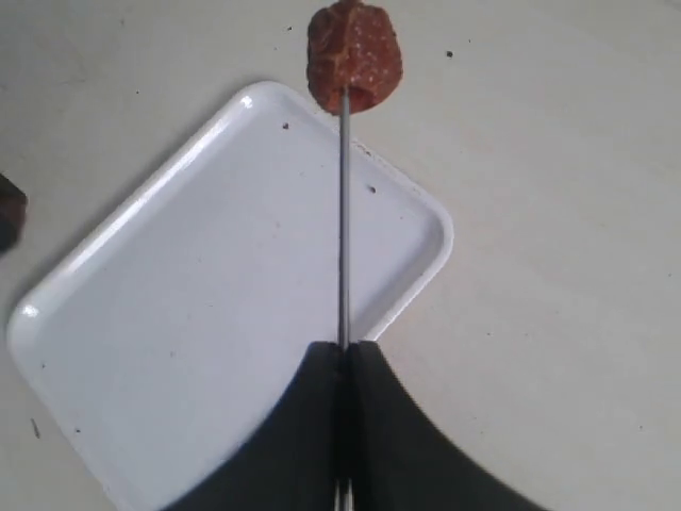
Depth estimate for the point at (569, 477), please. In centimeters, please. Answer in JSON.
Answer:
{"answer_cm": 28.0}
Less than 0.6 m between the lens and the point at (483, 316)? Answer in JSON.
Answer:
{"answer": true}
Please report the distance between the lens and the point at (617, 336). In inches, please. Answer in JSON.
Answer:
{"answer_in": 11.7}
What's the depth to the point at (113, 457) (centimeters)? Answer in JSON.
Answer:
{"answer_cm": 32.3}
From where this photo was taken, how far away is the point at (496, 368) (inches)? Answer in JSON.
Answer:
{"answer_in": 11.9}
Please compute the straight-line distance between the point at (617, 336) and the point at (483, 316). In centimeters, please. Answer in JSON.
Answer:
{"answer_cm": 7.3}
